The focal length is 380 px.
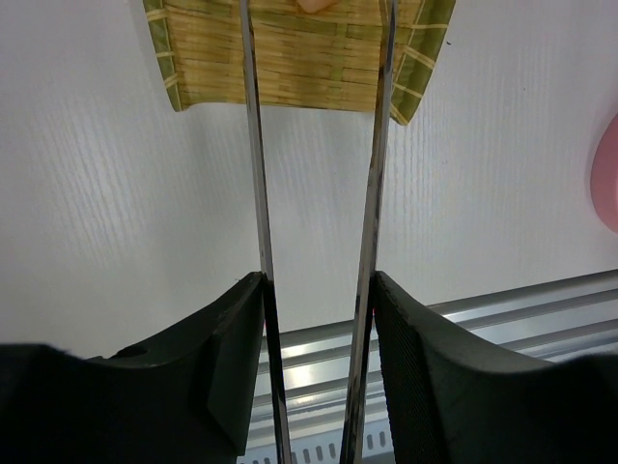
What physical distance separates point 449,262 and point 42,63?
27.8 centimetres

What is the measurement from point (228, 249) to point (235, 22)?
132mm

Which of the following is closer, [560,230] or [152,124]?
[152,124]

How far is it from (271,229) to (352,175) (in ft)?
0.207

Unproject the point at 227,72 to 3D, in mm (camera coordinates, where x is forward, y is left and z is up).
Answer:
(189, 44, 81)

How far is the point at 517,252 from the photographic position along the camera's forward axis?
0.914 feet

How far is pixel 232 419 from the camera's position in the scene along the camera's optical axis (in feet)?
0.317

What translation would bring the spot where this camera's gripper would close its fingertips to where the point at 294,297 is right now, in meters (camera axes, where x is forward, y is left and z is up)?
(0.117, 0.015, -0.026)

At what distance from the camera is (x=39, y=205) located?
0.730 ft

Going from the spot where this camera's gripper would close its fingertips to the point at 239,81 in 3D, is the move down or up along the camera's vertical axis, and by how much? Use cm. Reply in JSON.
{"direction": "up", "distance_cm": 9.6}

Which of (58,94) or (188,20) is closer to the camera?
(188,20)

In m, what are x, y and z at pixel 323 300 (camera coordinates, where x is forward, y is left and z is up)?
(0.270, -0.007, -0.048)

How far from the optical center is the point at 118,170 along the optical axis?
8.73 inches

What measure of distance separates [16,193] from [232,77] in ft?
0.482

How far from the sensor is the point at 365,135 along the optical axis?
0.234m

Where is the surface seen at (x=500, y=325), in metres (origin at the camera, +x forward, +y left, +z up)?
(0.300, -0.149, -0.074)

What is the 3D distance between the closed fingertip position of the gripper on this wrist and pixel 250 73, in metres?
0.111

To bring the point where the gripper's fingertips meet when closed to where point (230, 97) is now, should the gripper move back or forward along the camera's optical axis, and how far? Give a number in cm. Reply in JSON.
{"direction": "forward", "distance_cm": 4.3}

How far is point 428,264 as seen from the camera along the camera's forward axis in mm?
272

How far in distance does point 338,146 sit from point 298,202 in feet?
0.142

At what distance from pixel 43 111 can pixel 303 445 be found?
11.79 inches

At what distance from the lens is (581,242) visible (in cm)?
28.3

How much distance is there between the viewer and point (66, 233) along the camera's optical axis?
23.0 centimetres

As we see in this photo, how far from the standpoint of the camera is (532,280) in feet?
0.949

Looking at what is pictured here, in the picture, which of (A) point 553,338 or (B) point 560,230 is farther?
(A) point 553,338

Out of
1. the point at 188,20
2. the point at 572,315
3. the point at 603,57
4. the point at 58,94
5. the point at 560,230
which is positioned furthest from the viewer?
the point at 572,315

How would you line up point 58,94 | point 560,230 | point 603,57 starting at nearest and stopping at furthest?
point 58,94, point 603,57, point 560,230
